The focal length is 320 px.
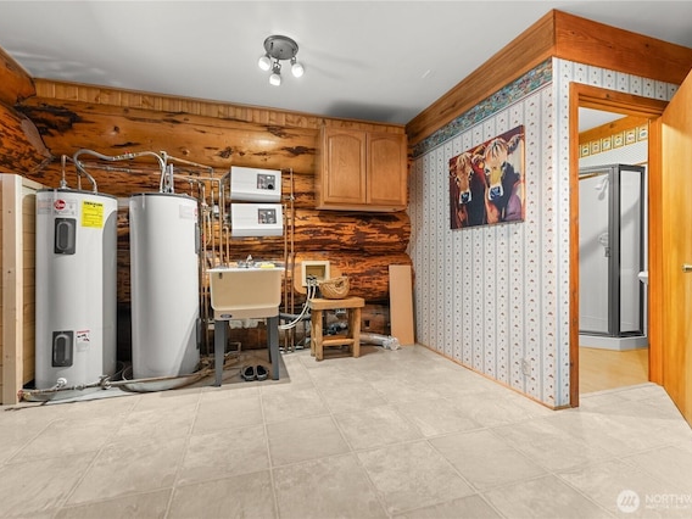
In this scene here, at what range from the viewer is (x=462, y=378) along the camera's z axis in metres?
2.75

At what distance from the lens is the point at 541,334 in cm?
227

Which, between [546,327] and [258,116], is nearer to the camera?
[546,327]

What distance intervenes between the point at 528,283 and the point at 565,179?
746mm

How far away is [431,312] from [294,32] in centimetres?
291

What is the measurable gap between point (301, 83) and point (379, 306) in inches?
103

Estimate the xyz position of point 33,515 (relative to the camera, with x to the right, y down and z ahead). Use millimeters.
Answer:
(-1234, 1012, 1246)

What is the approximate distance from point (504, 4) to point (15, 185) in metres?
3.49

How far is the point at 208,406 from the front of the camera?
7.29 feet

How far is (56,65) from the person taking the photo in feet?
8.48

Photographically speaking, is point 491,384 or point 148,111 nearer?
point 491,384

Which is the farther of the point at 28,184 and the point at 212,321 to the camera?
the point at 212,321

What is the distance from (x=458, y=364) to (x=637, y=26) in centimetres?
288

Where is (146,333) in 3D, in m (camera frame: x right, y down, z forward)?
(-1.62, 0.60, 2.58)

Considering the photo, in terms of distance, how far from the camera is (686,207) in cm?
200

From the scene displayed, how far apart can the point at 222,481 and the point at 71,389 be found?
174 centimetres

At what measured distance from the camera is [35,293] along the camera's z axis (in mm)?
2356

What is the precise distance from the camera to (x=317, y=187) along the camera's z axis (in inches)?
142

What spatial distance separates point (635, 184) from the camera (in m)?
3.92

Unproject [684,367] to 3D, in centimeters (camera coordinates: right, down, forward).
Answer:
(206, 66, 202)

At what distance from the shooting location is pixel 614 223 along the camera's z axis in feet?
13.0
